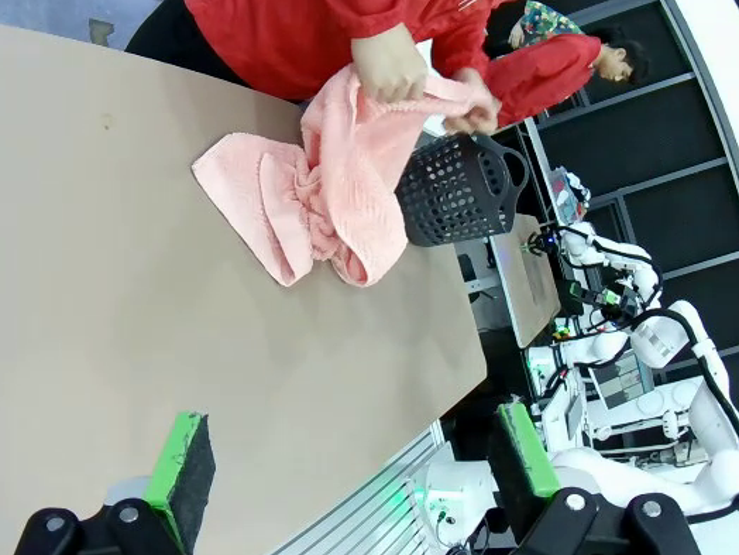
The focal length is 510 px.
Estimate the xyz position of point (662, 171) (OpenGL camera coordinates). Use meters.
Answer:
(2.745, 0.987, -4.189)

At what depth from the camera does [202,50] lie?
706mm

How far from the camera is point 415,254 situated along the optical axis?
1060 mm

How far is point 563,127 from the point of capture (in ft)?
15.160

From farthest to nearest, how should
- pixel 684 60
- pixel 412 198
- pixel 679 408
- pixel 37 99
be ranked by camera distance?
1. pixel 684 60
2. pixel 679 408
3. pixel 412 198
4. pixel 37 99

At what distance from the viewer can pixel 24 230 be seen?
374 millimetres

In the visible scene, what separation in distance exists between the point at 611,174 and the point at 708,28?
1.771 metres

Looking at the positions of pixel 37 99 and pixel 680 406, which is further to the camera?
pixel 680 406

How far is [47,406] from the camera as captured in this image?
356mm

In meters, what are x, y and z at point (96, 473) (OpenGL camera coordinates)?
(-0.235, -0.170, -0.377)

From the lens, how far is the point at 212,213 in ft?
1.921

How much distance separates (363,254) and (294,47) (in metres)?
0.323

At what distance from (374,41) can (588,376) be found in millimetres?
2805

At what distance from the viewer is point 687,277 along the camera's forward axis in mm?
4159

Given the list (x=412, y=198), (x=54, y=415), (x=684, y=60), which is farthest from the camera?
(x=684, y=60)

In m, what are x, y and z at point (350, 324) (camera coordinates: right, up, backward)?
(-0.029, -0.071, -0.782)

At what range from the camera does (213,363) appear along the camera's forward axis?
0.531 metres

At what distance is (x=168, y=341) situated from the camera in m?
0.487

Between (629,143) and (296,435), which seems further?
(629,143)

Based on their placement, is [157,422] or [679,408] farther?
[679,408]

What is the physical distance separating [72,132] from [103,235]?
112mm

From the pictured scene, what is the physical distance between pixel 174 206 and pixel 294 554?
56.0 cm

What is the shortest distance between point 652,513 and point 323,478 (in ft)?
1.933
